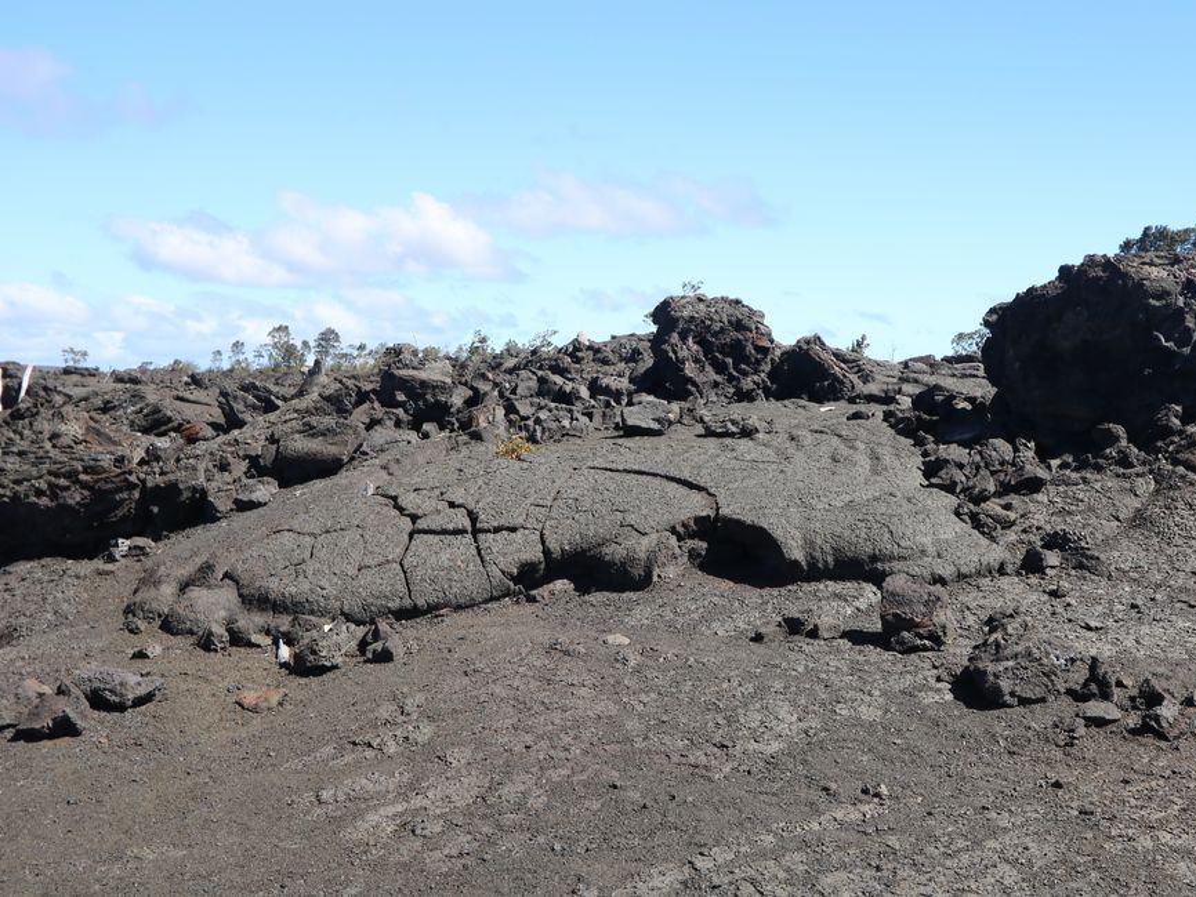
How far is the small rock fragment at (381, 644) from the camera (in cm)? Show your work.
Edges: (359, 643), (403, 644)
Actual size: about 28.8 cm
Apparent size = sqrt((403 - 359)^2 + (644 - 643)^2) = 44 px
Focal length: about 1230 px
Distance = focal length * actual size / apparent size = 1230 * 28.8 / 44 = 805.1 cm
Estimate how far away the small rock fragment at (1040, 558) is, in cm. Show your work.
Edges: (1020, 560), (1061, 560)
Actual size: about 29.5 cm
Apparent size = 1061 - 1020 = 41 px
Distance = focal length * actual size / apparent size = 1230 * 29.5 / 41 = 885.0 cm
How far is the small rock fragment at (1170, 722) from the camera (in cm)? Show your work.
Edges: (1147, 732), (1190, 710)
Actual size: about 26.2 cm
Apparent size = sqrt((1190 - 1147)^2 + (732 - 710)^2) = 48 px
Distance = focal length * actual size / apparent size = 1230 * 26.2 / 48 = 671.4 cm
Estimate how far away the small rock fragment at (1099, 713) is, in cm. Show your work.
Edges: (1076, 713), (1122, 713)
Actual size: about 25.2 cm
Apparent size = 1122 - 1076 = 46 px
Distance = focal length * actual size / apparent size = 1230 * 25.2 / 46 = 673.8 cm
